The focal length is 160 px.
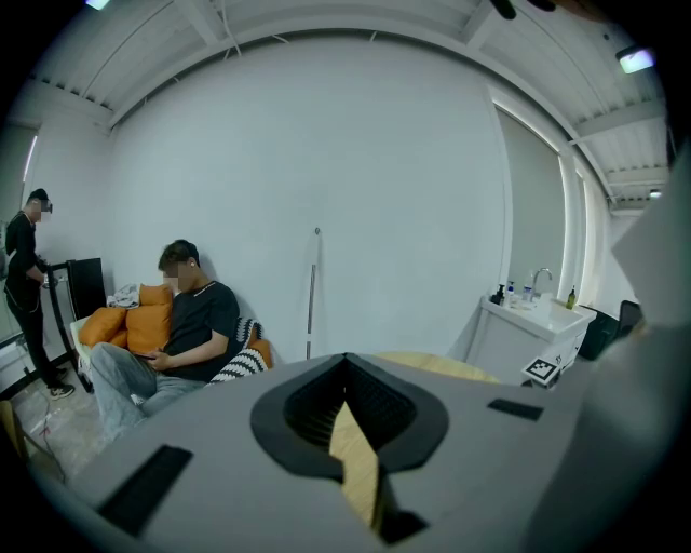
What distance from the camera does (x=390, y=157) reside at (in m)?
0.703

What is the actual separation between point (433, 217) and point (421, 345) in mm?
732

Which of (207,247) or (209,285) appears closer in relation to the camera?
(209,285)

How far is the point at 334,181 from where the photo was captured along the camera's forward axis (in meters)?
0.726

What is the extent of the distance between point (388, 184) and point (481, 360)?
1.201 m

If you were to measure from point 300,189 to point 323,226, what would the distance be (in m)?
0.219

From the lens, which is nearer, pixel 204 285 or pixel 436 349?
pixel 204 285

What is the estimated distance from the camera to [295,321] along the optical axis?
85.0cm

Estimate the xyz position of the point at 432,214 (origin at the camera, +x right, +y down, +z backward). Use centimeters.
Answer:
(45.2, -31.7, -75.6)

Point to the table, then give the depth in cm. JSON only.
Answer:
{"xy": [432, 364], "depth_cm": 45.7}

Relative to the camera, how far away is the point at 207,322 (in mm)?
627

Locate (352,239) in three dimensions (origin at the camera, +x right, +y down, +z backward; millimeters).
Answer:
(36, -176, -775)

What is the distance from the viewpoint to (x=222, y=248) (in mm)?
775

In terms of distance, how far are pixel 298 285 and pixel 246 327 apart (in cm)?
37.5

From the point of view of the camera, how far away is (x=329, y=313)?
84.0 centimetres

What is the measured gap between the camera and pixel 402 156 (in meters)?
0.701

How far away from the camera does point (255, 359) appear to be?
673 mm

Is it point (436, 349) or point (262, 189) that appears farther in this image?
point (436, 349)
